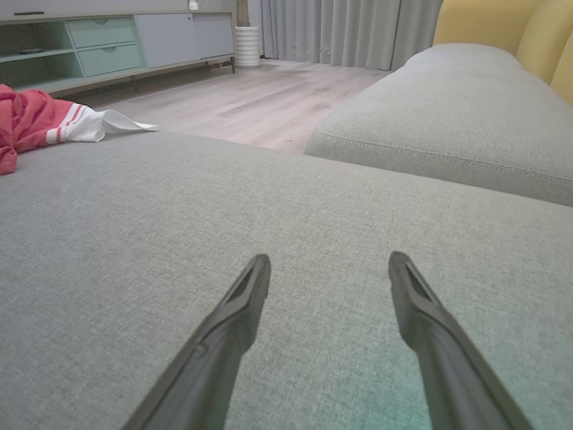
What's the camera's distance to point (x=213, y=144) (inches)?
around 15.4 inches
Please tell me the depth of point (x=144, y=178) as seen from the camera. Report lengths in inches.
around 11.4 inches
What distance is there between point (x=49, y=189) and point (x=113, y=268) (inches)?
around 5.9 inches
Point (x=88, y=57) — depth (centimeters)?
around 193.1 centimeters
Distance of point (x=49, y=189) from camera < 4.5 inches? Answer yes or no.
no
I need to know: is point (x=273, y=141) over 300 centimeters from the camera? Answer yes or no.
no
